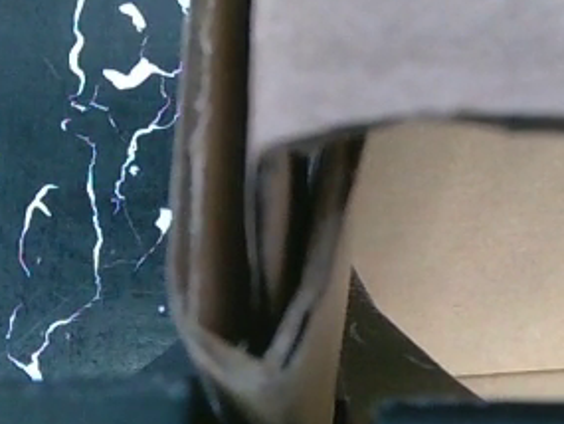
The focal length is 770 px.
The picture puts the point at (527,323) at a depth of 7.4 inches.
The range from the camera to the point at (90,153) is 9.3 inches.
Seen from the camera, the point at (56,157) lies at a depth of 9.3 inches.
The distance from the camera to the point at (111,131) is 9.4 inches.
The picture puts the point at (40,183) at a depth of 9.3 inches.
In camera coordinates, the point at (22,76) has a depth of 9.6 inches.
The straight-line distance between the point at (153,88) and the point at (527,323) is 5.1 inches.
